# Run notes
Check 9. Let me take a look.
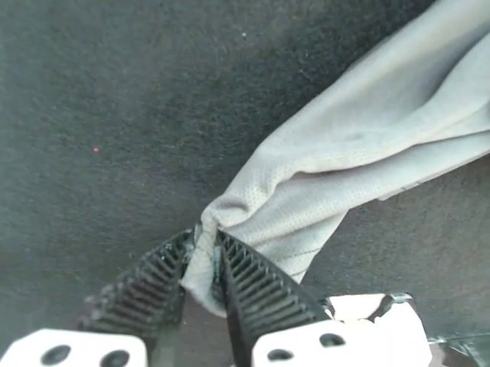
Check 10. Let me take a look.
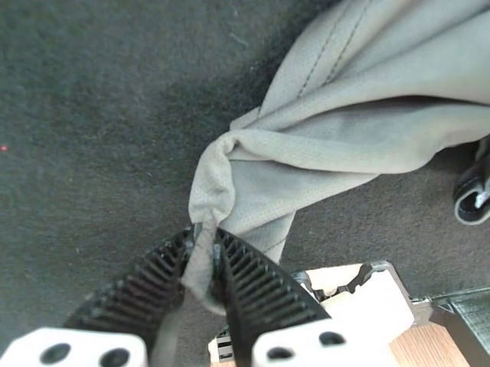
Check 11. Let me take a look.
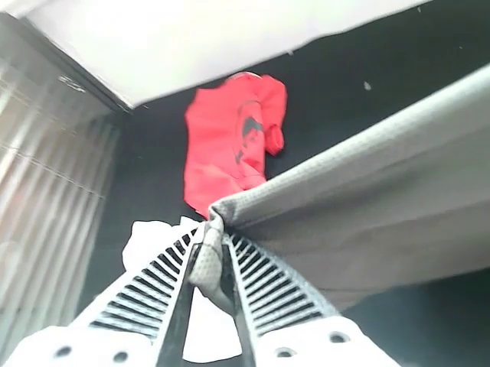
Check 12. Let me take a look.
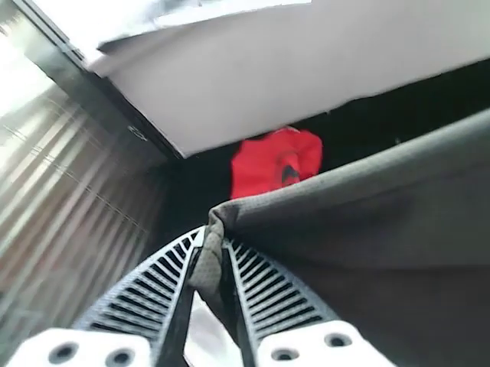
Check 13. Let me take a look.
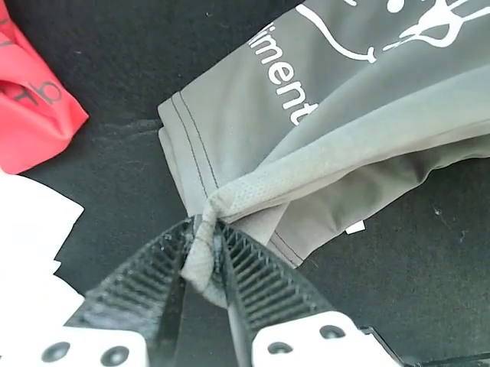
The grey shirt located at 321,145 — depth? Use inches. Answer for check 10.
~5.0 inches

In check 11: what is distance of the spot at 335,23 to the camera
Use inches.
~23.0 inches

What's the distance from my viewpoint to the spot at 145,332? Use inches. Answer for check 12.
~3.1 inches

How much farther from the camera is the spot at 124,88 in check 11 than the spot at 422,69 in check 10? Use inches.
24.1 inches

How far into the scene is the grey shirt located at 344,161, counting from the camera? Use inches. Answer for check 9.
~5.2 inches

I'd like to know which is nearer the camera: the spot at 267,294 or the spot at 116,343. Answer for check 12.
the spot at 116,343

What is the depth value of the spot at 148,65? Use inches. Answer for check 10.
~4.7 inches

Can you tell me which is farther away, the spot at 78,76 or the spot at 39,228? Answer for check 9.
the spot at 39,228

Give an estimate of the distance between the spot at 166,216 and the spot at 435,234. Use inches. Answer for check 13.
~7.5 inches

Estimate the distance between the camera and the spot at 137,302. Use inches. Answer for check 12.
~3.5 inches

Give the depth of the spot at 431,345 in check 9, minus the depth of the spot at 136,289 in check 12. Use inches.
5.1 inches

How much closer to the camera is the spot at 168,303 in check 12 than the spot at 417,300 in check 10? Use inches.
4.8 inches

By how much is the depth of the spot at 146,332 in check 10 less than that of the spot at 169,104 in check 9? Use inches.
2.3 inches

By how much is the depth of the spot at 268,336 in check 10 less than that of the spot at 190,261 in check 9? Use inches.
1.6 inches

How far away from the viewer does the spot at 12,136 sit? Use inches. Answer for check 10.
~5.1 inches

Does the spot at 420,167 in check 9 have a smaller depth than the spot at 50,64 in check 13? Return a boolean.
true

